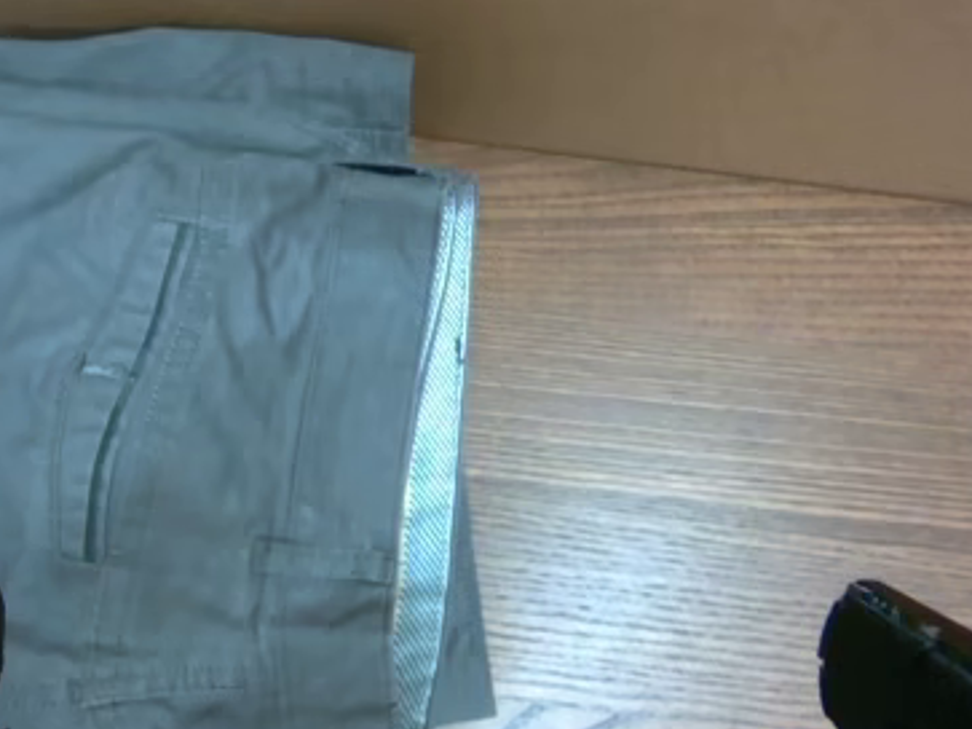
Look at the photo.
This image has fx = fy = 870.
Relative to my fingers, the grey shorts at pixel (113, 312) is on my left.
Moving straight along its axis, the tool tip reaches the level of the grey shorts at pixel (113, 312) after twenty-two centimetres.
